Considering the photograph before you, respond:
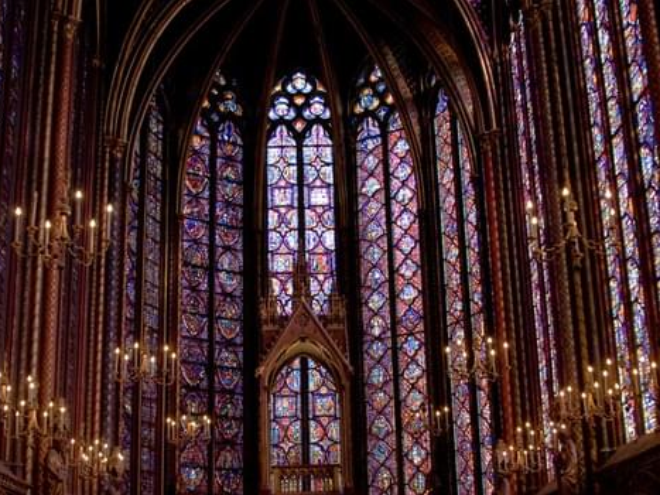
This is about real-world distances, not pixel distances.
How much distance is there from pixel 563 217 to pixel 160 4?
14.4 metres

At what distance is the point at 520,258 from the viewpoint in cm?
2748

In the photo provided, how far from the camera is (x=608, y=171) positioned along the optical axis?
2177 centimetres

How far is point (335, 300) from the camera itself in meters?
33.0

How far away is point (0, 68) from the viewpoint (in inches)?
850

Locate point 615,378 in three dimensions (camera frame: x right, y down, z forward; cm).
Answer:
(536, 246, 2071)

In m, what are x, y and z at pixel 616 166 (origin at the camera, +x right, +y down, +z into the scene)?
(5.52, -1.56, 21.35)

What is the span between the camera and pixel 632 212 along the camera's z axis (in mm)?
20387

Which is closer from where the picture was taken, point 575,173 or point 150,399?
point 575,173

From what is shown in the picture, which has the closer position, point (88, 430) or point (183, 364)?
point (88, 430)

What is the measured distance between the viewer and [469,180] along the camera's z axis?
32660 mm

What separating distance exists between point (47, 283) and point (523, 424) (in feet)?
39.1

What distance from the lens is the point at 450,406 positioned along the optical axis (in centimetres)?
3273

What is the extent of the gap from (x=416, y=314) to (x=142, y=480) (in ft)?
32.2

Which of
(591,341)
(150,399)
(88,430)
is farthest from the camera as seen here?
(150,399)

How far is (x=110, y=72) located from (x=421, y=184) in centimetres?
1052

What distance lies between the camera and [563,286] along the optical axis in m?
22.4

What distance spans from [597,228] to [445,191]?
12.7 m

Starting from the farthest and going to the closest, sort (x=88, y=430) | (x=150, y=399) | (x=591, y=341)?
(x=150, y=399), (x=88, y=430), (x=591, y=341)

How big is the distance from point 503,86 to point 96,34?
36.4 ft

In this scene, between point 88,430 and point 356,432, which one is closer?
point 88,430

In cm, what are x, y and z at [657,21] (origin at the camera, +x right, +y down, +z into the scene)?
(516, -355, 1753)

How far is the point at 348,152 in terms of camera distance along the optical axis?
37.1 meters
